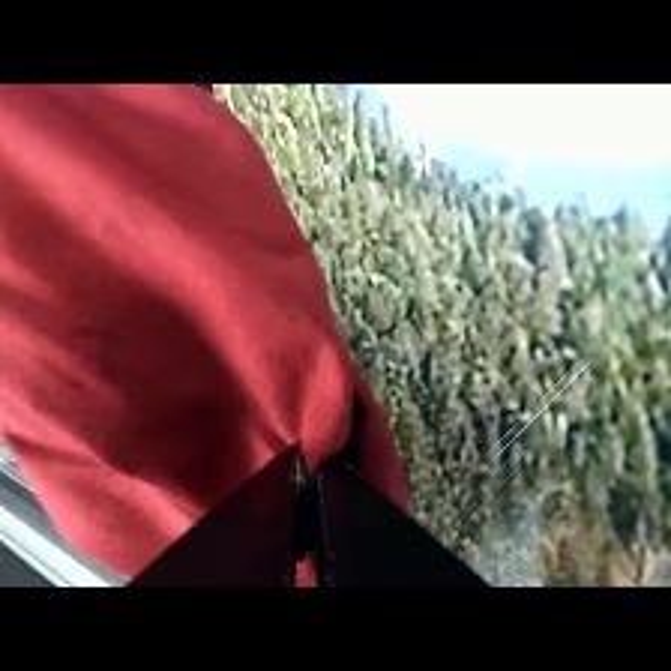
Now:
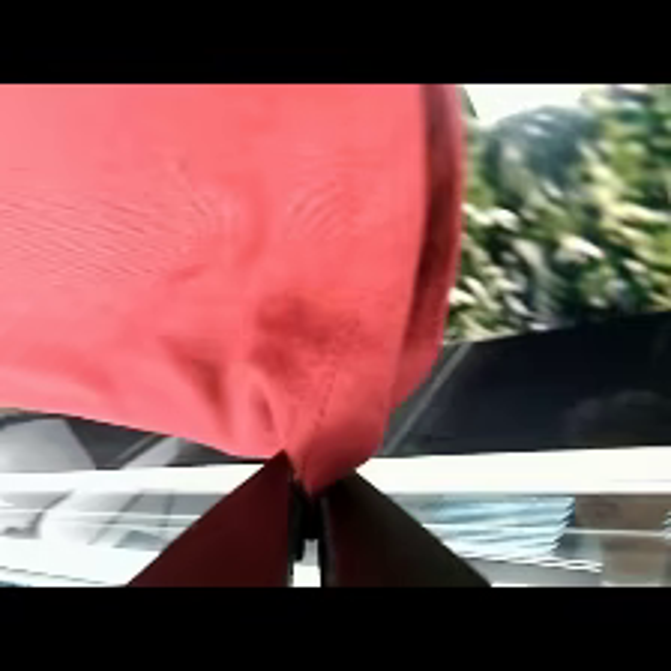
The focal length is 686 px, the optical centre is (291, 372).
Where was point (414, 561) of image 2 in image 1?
on the gripper
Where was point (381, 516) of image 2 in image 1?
on the gripper
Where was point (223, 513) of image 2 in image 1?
on the gripper
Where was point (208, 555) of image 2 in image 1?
on the gripper
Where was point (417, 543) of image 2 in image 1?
on the gripper
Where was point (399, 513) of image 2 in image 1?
on the gripper
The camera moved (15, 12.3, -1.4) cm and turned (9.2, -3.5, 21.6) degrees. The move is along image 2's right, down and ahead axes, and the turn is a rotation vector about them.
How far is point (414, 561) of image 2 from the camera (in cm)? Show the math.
Match in image 1: it moves with the camera, so can't triangulate
Depth ≈ 12.8 cm
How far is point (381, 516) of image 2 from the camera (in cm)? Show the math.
Match in image 1: it moves with the camera, so can't triangulate
Depth ≈ 14.8 cm
